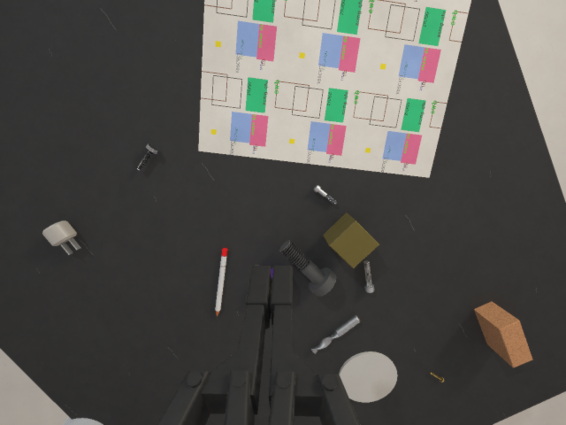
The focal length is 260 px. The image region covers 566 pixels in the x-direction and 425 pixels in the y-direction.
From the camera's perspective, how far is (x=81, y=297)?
1.187 ft

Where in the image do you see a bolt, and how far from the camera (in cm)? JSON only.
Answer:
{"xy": [325, 194], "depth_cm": 33.0}

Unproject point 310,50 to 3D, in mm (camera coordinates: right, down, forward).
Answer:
(32, -188, 299)

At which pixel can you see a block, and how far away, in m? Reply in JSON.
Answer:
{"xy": [350, 240], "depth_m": 0.307}

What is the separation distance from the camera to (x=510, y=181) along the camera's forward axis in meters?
0.341

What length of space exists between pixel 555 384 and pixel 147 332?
0.647m

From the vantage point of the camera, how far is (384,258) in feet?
1.182

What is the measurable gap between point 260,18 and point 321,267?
1.029ft

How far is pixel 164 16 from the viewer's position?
288 millimetres

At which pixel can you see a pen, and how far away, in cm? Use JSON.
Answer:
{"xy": [221, 280], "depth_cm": 35.4}

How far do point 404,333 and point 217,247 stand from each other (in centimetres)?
30.5

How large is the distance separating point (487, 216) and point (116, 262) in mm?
507

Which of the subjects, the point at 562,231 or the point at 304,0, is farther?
the point at 562,231

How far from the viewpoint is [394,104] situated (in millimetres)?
315

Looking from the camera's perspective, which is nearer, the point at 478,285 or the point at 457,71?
the point at 457,71

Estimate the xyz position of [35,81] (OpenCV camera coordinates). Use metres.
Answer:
(-0.286, -0.151, 0.300)

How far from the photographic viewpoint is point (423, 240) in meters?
0.356

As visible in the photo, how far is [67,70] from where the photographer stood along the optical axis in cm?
29.8

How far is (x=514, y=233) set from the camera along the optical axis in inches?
14.05

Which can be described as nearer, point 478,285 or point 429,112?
point 429,112
